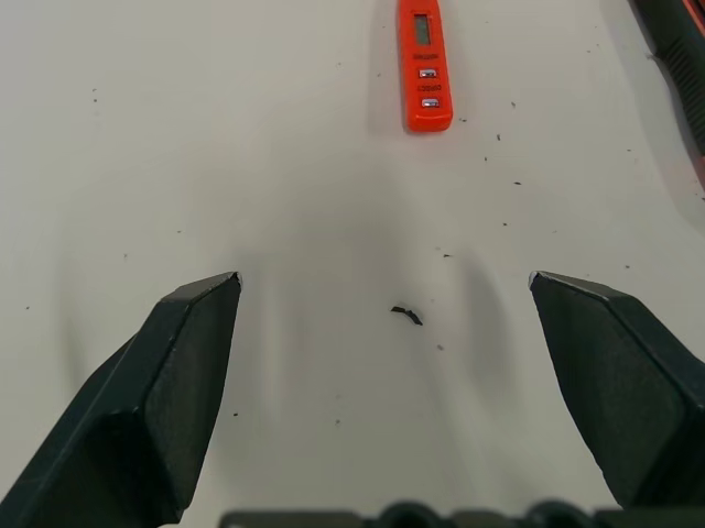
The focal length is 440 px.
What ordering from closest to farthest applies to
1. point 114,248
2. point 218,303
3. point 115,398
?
point 115,398
point 218,303
point 114,248

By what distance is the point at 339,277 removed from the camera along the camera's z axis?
15.2 centimetres

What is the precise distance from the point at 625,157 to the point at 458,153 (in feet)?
0.206

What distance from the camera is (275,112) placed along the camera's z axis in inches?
6.63

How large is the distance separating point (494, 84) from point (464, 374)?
11.4cm

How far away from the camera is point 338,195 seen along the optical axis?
0.524 feet

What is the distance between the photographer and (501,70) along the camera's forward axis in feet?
0.570

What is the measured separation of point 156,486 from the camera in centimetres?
6.4

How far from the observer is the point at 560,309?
0.092 meters

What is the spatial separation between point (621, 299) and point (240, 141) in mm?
137

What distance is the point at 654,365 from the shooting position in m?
0.064

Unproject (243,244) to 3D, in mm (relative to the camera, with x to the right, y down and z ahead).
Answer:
(-38, -7, 154)

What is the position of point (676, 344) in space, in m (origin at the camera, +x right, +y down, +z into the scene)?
(0.050, 0.012, 0.066)

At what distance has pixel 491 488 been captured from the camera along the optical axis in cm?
13.0

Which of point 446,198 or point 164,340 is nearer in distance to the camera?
point 164,340

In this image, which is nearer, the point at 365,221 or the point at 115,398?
the point at 115,398

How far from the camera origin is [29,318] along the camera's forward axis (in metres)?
0.145

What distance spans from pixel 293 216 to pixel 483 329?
7.7cm

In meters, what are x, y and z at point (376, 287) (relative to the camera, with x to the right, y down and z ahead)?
(0.008, 0.008, 0.151)

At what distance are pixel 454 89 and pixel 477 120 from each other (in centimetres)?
1.6

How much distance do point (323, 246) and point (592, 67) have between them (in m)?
0.132

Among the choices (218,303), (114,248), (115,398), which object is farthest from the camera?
(114,248)

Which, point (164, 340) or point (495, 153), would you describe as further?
point (495, 153)
